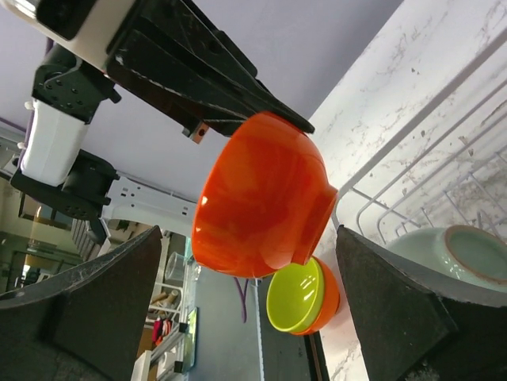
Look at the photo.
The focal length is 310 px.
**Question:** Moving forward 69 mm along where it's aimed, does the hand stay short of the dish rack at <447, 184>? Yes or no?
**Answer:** Yes.

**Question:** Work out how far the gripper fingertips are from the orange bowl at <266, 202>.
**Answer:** 19 mm.

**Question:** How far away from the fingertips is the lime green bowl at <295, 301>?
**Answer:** 344 mm.

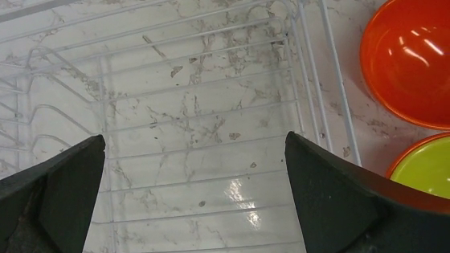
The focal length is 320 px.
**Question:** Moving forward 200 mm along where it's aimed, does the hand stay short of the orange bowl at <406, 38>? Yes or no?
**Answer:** No.

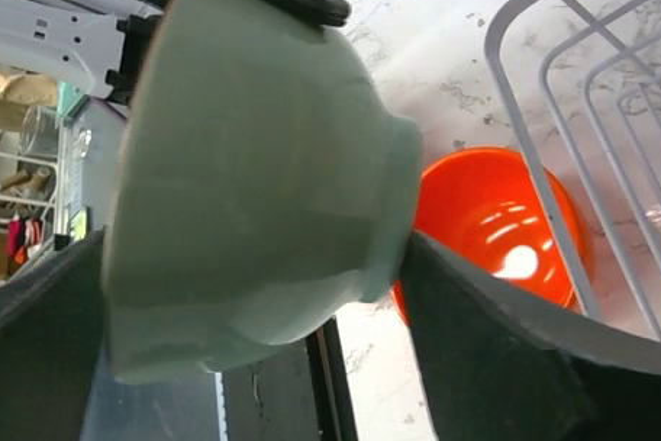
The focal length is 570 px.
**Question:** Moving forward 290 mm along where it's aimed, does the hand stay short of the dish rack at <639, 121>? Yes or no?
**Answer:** No.

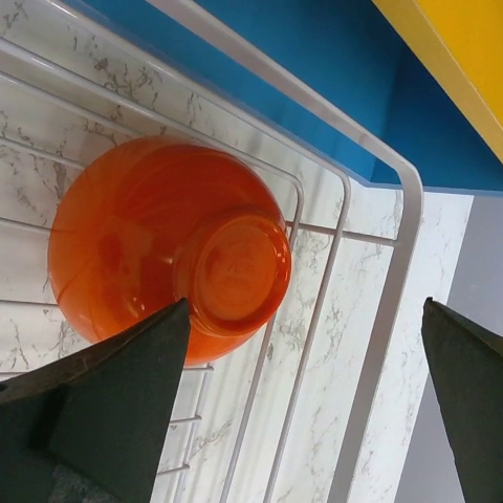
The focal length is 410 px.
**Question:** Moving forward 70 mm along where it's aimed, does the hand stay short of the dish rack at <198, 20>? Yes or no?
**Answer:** No.

